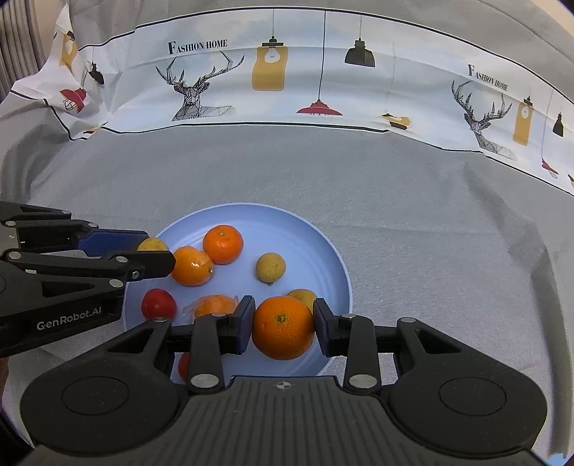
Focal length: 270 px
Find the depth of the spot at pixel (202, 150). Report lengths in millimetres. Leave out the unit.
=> 377
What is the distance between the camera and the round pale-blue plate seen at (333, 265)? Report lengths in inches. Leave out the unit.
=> 9.4
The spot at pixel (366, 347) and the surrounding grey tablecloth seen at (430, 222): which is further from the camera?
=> surrounding grey tablecloth seen at (430, 222)
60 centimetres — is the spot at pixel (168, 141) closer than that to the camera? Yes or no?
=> Yes
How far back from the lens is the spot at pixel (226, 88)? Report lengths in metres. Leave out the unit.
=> 0.461
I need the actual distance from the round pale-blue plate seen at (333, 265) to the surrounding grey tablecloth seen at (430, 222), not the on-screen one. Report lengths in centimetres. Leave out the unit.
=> 15.6
